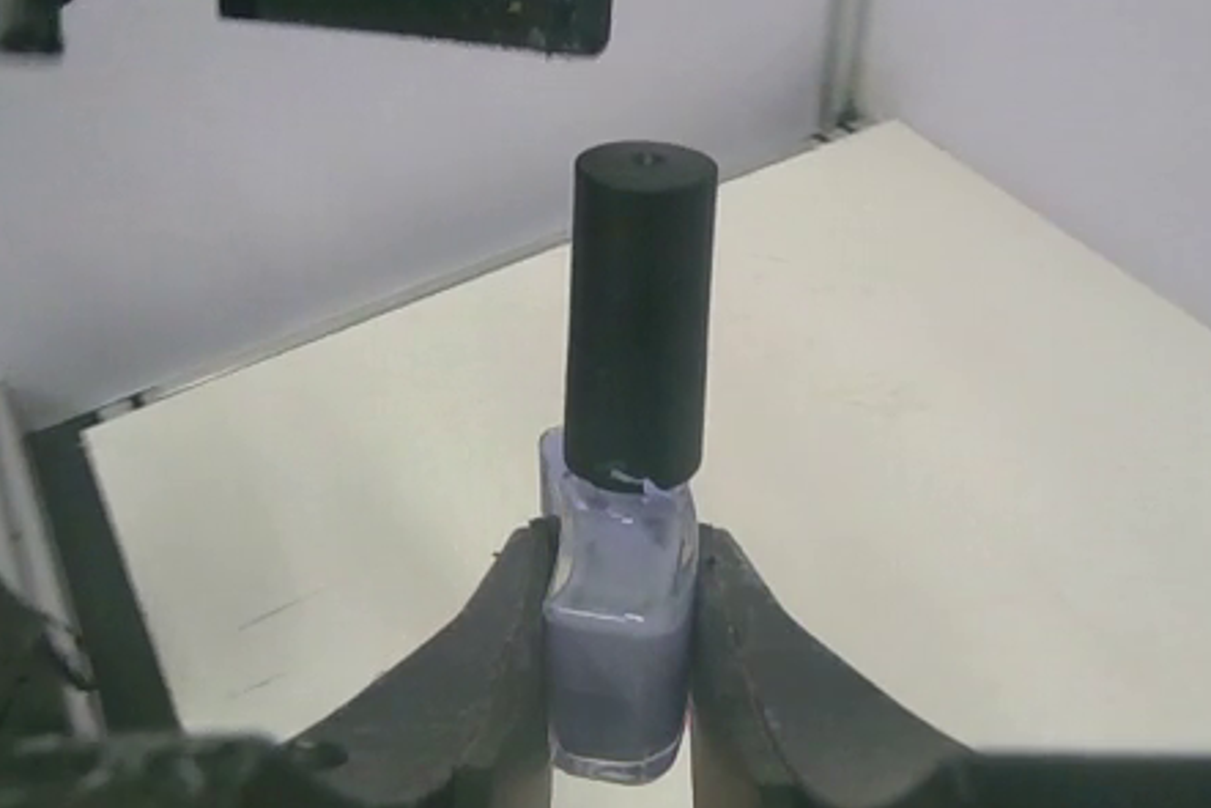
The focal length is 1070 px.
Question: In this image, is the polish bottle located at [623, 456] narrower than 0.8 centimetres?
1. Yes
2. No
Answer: 2

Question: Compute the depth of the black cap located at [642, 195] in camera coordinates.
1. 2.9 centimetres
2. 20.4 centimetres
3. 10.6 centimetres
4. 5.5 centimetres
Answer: 3

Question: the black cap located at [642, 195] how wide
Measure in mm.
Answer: 15 millimetres

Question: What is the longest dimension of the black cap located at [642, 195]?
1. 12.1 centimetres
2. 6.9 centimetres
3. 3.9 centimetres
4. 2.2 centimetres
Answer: 3

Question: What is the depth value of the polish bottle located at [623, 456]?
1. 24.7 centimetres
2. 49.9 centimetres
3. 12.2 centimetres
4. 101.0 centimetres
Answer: 3

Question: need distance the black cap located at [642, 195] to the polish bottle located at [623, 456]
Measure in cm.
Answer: 3.1 centimetres

